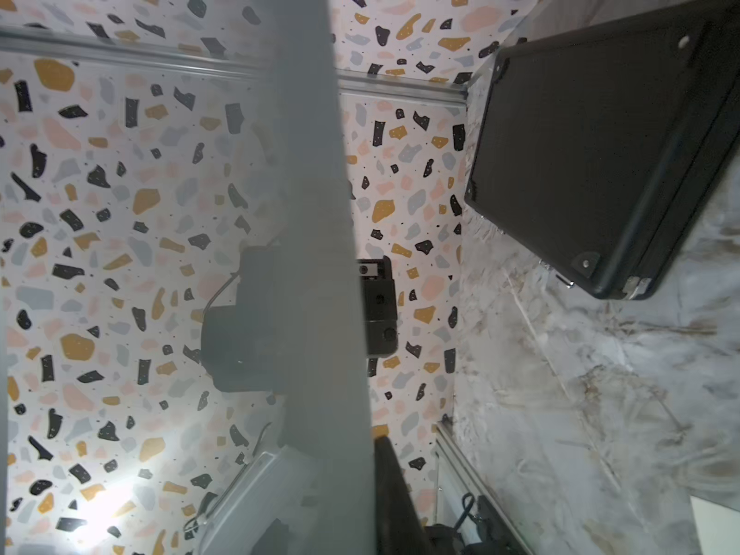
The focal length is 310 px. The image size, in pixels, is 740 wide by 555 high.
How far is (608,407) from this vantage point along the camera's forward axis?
1.069 feet

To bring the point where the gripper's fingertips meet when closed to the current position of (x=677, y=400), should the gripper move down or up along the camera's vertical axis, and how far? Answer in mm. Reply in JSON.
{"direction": "down", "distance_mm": 47}

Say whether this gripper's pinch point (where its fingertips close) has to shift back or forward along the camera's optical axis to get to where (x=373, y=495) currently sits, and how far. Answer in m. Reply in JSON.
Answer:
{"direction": "back", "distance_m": 0.023}

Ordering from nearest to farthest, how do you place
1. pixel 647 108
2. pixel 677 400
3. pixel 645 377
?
pixel 647 108 < pixel 677 400 < pixel 645 377

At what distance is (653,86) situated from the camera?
0.749 ft

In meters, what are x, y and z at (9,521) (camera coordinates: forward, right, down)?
(0.656, -0.755, 0.477)

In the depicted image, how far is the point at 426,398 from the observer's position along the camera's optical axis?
0.77 meters

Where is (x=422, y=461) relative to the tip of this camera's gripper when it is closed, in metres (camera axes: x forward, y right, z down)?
(0.690, 0.132, 0.381)

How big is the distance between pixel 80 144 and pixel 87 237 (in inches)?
6.72

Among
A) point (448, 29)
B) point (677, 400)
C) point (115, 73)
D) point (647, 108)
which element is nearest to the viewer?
point (647, 108)

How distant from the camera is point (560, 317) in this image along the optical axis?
392 millimetres

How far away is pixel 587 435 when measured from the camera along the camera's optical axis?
13.77 inches

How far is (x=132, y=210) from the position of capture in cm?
64.5

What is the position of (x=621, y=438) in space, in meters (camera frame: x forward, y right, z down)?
(0.313, 0.253, 0.151)

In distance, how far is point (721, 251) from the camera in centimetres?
23.7

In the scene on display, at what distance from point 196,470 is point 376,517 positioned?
83.8 centimetres

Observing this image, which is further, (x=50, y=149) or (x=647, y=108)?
(x=50, y=149)

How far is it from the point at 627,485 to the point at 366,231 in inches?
22.38

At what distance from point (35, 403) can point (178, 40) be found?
0.74 m

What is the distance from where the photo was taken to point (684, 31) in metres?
0.21

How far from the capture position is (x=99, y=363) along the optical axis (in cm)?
66.6

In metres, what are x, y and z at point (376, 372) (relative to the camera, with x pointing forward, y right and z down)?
(0.750, 0.016, 0.213)

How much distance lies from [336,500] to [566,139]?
359mm

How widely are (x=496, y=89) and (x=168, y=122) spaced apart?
62.2 cm

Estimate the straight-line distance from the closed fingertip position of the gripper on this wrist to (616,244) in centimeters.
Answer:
26.9

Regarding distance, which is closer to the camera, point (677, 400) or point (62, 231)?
point (677, 400)
